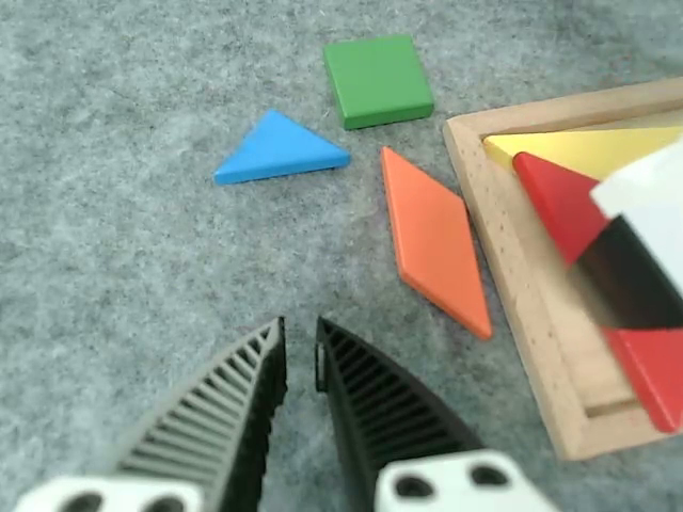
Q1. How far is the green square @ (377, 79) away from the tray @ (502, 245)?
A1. 2.9 in.

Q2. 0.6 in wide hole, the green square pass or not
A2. No.

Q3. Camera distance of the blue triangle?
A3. 6.5 in.

